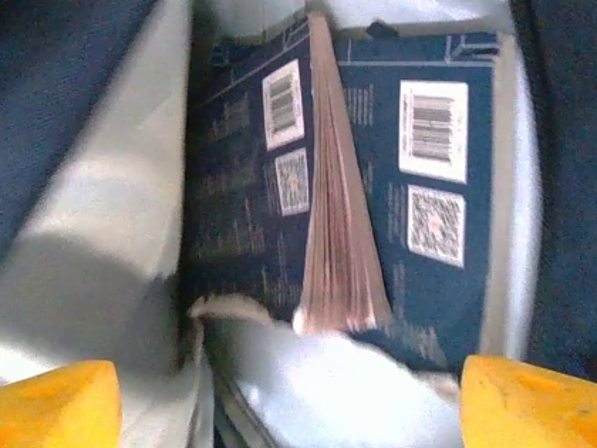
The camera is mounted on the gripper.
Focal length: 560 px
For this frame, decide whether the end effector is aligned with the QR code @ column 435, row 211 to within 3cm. no
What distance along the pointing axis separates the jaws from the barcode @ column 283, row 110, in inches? 6.3in
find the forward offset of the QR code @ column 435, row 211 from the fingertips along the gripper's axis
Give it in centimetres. 10.7cm
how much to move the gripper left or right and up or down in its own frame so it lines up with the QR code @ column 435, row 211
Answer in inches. right: 2.2in; down: 1.1in
